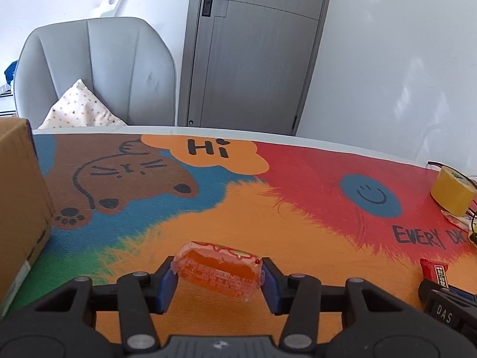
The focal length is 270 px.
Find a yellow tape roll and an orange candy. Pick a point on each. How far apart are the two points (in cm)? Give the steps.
Yellow tape roll: at (447, 195), depth ≈ 30.3 cm
Orange candy: at (222, 269), depth ≈ 13.4 cm
Difference in the image plane ≈ 35.7 cm
Depth difference = 30.3 - 13.4 = 16.9 cm
Straight-line distance = √(difference in the image plane² + depth difference²) = √(35.7² + 16.9²) = 39.5 cm
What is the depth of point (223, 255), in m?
0.14
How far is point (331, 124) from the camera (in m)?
1.39
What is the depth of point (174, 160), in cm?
30.0
